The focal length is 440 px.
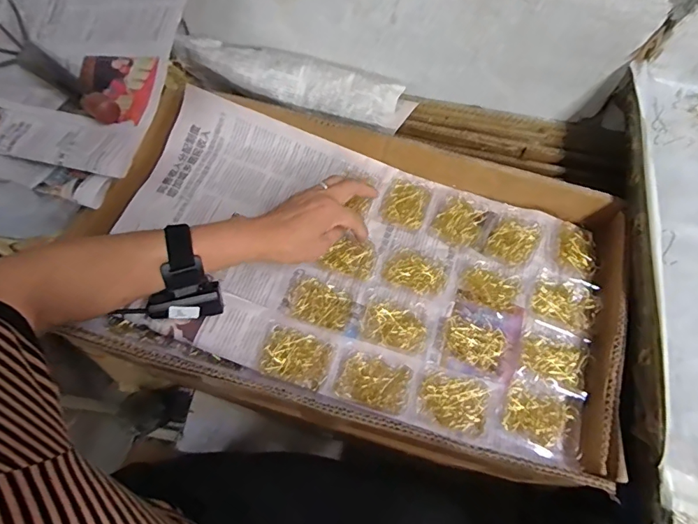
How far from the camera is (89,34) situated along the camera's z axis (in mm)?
541

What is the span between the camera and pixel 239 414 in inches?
41.74

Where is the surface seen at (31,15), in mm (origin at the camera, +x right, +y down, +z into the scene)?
(-415, -323, 574)

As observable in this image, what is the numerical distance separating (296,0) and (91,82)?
0.892 ft

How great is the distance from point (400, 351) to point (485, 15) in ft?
1.340

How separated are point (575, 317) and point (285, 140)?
40.2 centimetres

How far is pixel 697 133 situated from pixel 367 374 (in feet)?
1.562

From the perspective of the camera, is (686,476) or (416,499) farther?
(416,499)

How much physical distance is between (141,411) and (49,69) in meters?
0.765

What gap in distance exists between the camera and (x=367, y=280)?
50.5 cm

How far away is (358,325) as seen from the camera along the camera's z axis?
0.479 meters

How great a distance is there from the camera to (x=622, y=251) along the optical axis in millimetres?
503

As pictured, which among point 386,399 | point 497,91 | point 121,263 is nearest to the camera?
point 121,263

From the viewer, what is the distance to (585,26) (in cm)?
52.0

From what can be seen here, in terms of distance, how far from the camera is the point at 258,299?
1.597 ft

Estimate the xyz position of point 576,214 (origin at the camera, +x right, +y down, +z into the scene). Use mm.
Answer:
(279, -58, 550)

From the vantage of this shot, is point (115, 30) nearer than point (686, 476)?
No

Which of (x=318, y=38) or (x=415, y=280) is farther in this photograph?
(x=318, y=38)

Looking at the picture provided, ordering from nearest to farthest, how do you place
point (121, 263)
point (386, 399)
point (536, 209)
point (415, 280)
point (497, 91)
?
point (121, 263) < point (386, 399) < point (415, 280) < point (536, 209) < point (497, 91)

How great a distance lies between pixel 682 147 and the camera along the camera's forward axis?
0.517 m

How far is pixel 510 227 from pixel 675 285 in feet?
0.564

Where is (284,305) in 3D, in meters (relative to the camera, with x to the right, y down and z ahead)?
(-0.071, 0.048, 0.483)

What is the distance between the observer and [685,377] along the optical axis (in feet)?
1.356
